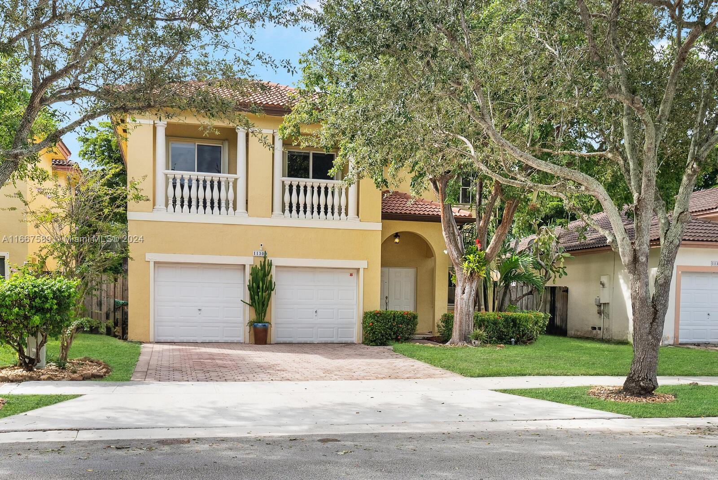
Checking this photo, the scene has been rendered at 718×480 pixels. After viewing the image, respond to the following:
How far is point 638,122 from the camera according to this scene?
1154cm

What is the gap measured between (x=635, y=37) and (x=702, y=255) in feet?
30.3

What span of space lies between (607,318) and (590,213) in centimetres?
566

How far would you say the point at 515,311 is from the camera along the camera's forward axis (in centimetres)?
1853

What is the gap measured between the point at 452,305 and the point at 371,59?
36.8ft

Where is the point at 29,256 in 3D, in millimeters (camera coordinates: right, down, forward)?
(-9551, 468, 18938)

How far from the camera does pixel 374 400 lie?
9.36 m

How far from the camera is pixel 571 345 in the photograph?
17438 millimetres

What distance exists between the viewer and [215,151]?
58.6 ft

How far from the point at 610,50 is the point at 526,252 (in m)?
9.55

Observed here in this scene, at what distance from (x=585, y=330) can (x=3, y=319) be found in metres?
17.1

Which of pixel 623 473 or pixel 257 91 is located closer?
pixel 623 473

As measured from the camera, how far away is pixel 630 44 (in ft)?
37.2

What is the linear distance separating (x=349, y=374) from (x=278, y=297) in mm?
5578

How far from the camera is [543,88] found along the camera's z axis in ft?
35.3

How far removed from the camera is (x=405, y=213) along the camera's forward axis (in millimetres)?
18125

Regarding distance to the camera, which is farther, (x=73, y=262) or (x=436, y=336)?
(x=436, y=336)

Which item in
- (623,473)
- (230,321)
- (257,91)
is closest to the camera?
(623,473)

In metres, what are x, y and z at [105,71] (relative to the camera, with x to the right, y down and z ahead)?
(-4.03, -2.67, 10.37)

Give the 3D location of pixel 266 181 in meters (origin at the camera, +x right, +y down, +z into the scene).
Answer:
(-2.39, -1.50, 16.83)

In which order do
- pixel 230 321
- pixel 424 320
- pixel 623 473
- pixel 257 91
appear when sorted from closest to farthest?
pixel 623 473 → pixel 257 91 → pixel 230 321 → pixel 424 320

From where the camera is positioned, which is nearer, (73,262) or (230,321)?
(73,262)

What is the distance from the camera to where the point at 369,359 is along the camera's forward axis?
13.9 m
